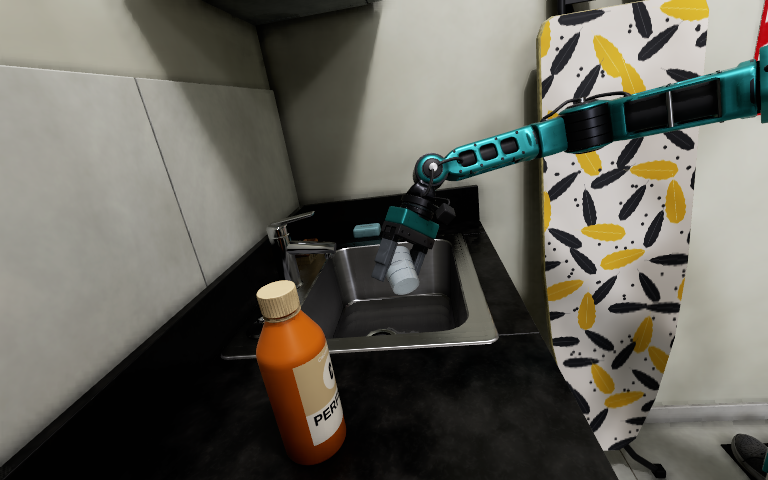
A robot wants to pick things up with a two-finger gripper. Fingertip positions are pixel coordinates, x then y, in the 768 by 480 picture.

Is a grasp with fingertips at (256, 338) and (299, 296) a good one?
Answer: Yes

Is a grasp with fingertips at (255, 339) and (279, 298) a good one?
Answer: Yes

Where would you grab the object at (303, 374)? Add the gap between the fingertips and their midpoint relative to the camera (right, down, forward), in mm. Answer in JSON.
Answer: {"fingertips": [[253, 330], [313, 310]], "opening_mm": 60, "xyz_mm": [-99, 79, 355]}

